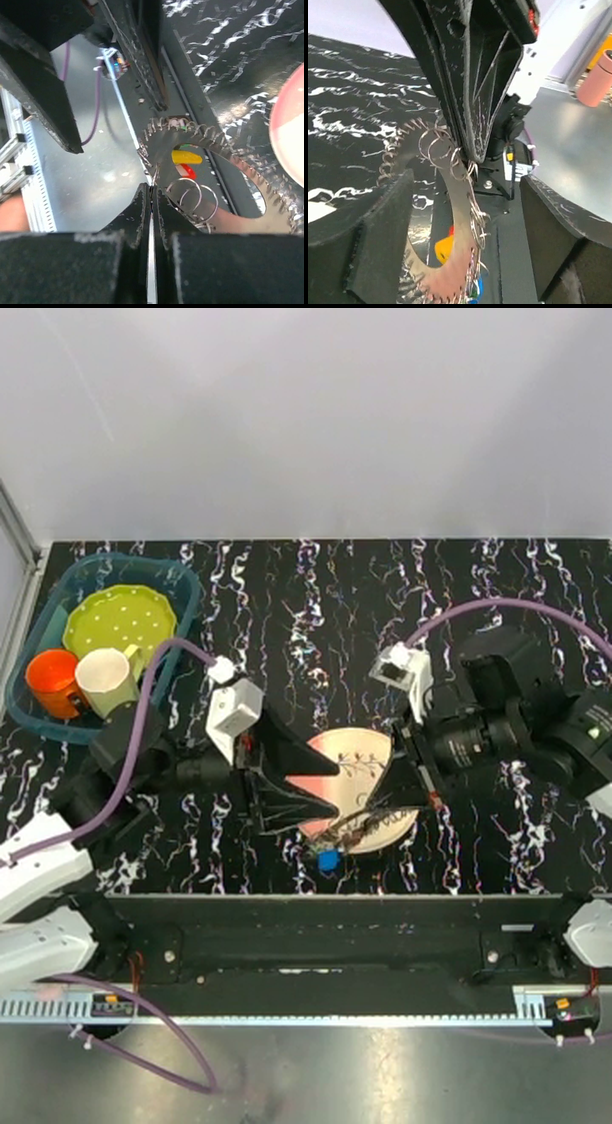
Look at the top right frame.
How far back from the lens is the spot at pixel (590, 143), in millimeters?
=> Roughly 681 millimeters from the viewpoint.
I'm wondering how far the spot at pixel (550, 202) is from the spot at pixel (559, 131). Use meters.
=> It's about 0.617 meters.
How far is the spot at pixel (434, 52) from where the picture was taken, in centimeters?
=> Approximately 15.8 centimeters.
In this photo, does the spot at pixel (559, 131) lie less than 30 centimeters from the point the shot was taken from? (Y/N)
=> N
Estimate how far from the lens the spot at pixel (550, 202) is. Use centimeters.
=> The spot at pixel (550, 202) sits about 10.0 centimeters away.
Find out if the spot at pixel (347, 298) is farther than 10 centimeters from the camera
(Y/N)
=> N
